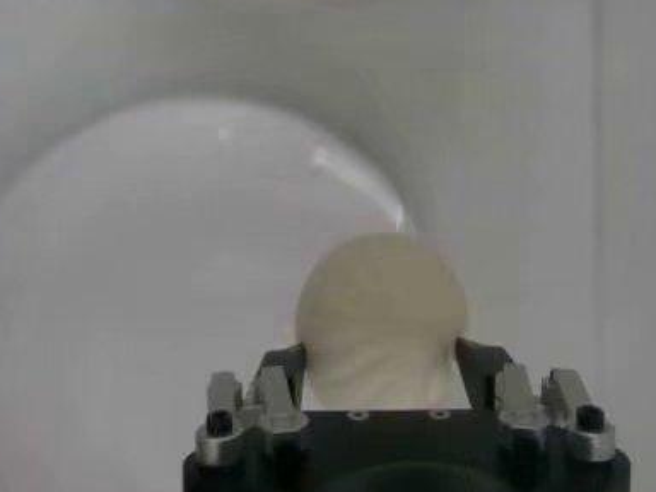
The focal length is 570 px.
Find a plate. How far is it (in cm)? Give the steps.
Pixel: (134, 298)
Endpoints: (2, 200), (230, 369)
Apparent size = √((230 − 2)² + (369 − 200)²) = 284 px
True size ≈ 17.7 cm
Depth = focal length × true size / apparent size = 570 × 17.7 / 284 = 35.5 cm
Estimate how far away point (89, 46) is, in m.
0.368
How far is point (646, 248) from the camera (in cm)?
48.1
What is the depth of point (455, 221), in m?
0.467
